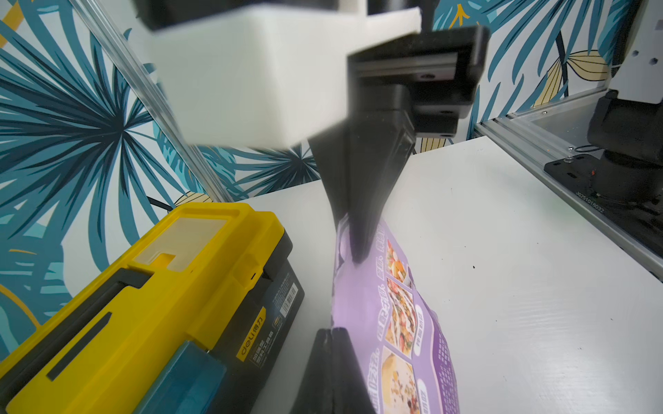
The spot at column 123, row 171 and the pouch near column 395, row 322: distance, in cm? About 56.9 centimetres.
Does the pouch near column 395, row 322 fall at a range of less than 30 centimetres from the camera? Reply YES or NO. YES
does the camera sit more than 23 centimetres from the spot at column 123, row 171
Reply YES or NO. YES
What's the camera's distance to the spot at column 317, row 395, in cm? The camera is 6.2 centimetres from the spot at column 317, row 395.
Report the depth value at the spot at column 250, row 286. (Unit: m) 0.244 metres from the camera.
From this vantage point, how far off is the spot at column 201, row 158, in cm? Close to 63.9 centimetres.
